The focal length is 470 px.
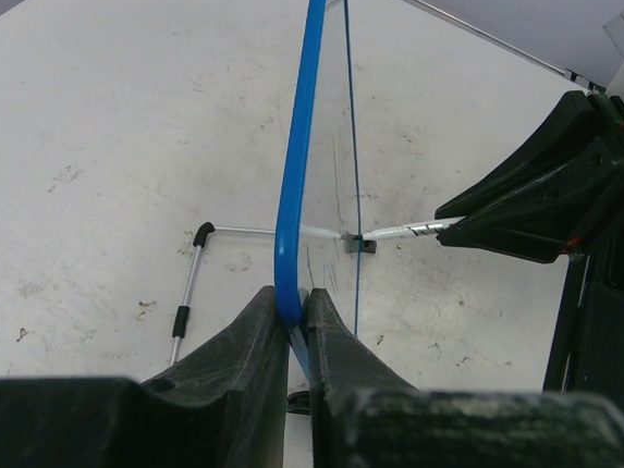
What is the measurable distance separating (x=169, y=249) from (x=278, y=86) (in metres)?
0.249

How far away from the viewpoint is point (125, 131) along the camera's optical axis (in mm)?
492

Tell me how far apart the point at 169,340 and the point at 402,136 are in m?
0.349

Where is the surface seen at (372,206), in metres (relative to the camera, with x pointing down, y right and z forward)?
(-0.029, 0.065, 0.501)

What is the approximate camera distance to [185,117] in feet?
1.694

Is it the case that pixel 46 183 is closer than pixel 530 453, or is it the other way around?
pixel 530 453

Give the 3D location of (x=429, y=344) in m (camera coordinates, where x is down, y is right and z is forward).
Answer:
(0.102, 0.108, 0.432)

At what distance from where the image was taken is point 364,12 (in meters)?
0.674

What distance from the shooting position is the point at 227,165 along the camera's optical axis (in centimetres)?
49.2

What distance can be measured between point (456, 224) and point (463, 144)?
28.2 cm

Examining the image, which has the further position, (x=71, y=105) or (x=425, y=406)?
(x=71, y=105)

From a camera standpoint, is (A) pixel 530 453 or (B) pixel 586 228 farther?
(B) pixel 586 228

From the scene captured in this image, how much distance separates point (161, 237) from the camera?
43.7 centimetres

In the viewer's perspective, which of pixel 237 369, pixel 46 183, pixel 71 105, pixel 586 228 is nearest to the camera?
pixel 237 369

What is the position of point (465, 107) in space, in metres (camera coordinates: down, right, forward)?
(-0.164, 0.198, 0.610)

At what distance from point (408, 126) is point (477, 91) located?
0.134 metres

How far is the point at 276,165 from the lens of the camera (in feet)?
1.653

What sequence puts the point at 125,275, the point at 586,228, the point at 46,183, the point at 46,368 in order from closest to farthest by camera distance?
the point at 586,228, the point at 46,368, the point at 125,275, the point at 46,183

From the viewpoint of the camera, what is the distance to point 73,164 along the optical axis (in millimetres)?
460

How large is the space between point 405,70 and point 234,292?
387 mm

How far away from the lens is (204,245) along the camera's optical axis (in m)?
0.440

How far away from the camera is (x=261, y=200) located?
18.83 inches

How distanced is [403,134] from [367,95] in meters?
0.071
